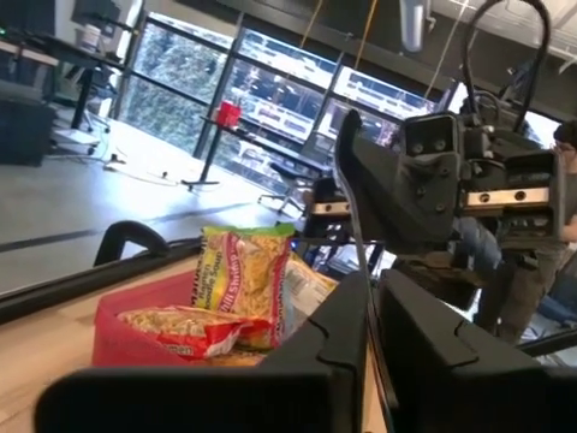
By how much should the gripper move forward to bring its tips level with the yellow noodle packet at pixel (244, 279)? No need to be exact.
277 mm
Sideways distance, fingertips to the yellow noodle packet at pixel (244, 279)? No need to be exact.
left 116 mm
